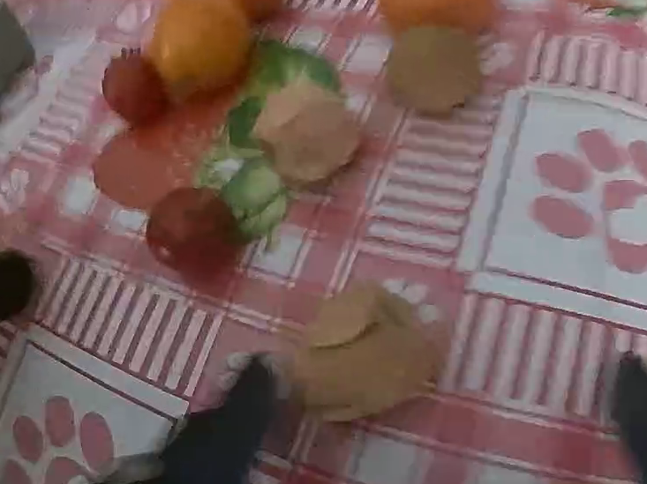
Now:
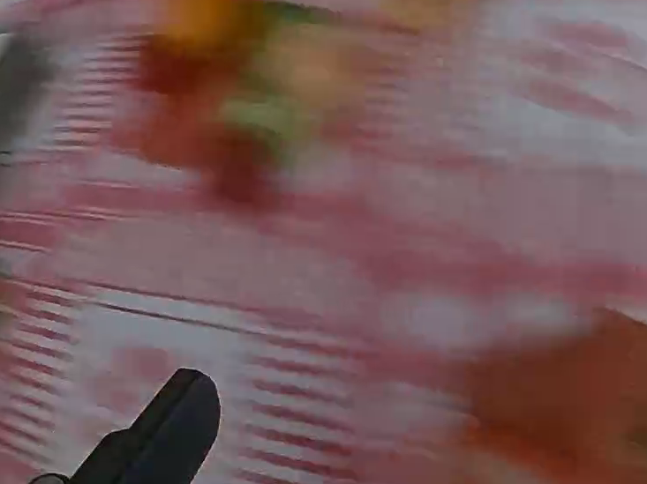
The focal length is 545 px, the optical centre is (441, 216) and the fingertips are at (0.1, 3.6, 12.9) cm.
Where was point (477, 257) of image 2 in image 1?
[436, 391]
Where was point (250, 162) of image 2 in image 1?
[213, 226]
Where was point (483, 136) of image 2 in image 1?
[471, 245]
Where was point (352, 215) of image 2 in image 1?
[309, 313]
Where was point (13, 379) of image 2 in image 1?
out of view
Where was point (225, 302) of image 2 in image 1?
[154, 379]
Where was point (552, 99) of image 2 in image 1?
[556, 214]
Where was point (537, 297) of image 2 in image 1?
[496, 450]
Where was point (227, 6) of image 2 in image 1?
[224, 36]
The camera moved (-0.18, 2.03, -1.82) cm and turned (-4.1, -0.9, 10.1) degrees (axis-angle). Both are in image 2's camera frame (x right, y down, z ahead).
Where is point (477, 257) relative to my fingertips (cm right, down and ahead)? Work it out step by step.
In image 1: (436, 391)
Lens distortion: small
Corrected for the turn = (436, 391) rotated by (4.1, 0.9, -10.1) degrees = (471, 347)
Disparity in y = 347 - 257 = 90 px
Pixels from centre = 347 - 216 = 131 px
Depth = (focal length * move down - pixels from centre * move ahead) / disparity = (545 * 2.03 - 131 * (-1.82)) / 90 = (1106.35 - (-238.42)) / 90 = 1344.77 / 90 = 14.9 cm
Right of the camera = (x - centre x) * depth / focal length = (477 - 441) * 14.9 / 545 = 1.0 cm
Down from the camera = (y - centre y) * depth / focal length = (257 - 216) * 14.9 / 545 = 1.1 cm
From the fingertips = (right, down, depth) - fingertips = (1.0, 1.1, 14.9) - (0.1, 3.6, 12.9) = (0.9, -2.5, 2.0) cm
Is that point where the fingertips would close? no
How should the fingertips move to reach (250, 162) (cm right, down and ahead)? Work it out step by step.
In image 1: (213, 226)
Lens distortion: too large to triangulate
Depth ~ 16.7 cm
Right of the camera ~ -6.2 cm
Down from the camera ~ -1.7 cm
From the fingertips = (right, down, depth) - fingertips = (-6.2, -1.7, 16.7) - (0.1, 3.6, 12.9) = (-6.3, -5.3, 3.8) cm
Is that point where the fingertips would close? no
